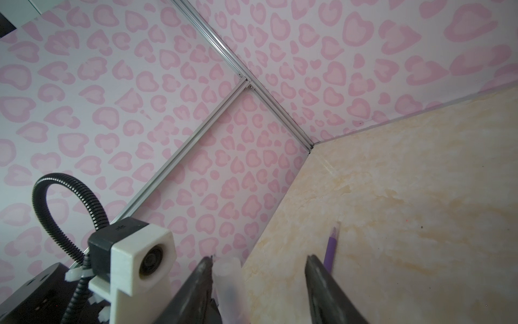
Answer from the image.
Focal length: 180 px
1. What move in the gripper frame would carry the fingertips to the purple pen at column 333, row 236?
right 171mm, down 228mm and forward 224mm
